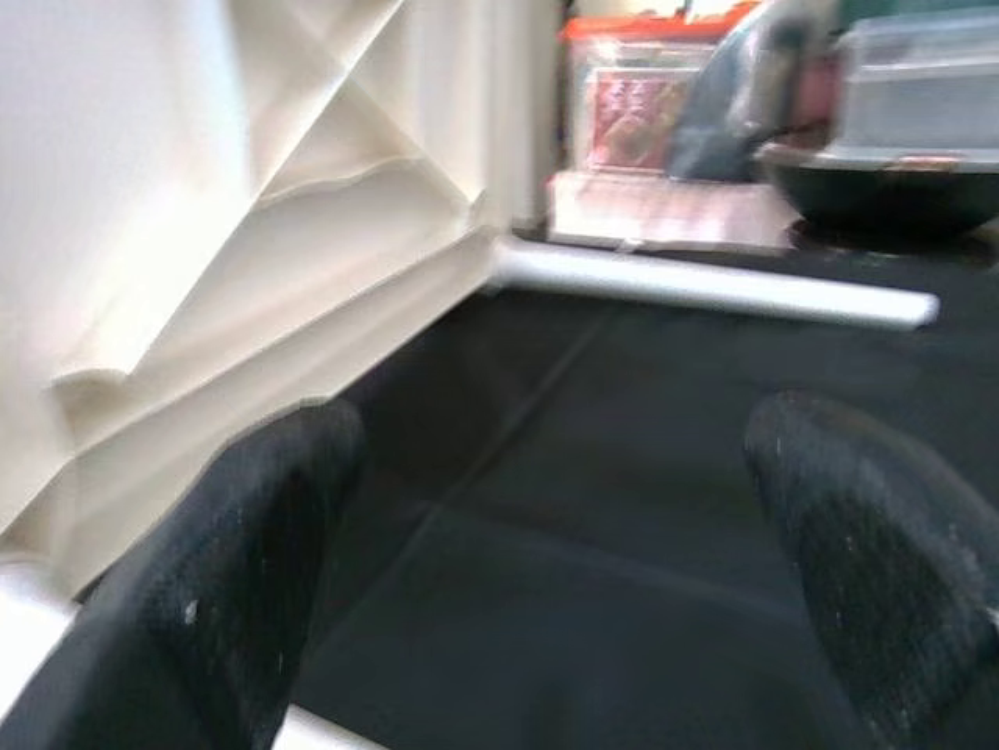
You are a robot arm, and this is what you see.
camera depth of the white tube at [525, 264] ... 0.507 meters
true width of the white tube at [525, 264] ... 0.031 meters
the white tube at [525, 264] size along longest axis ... 0.343 meters
